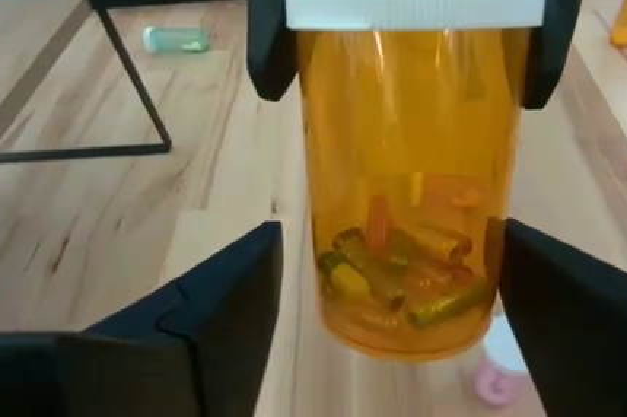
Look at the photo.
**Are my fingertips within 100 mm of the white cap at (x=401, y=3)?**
Yes

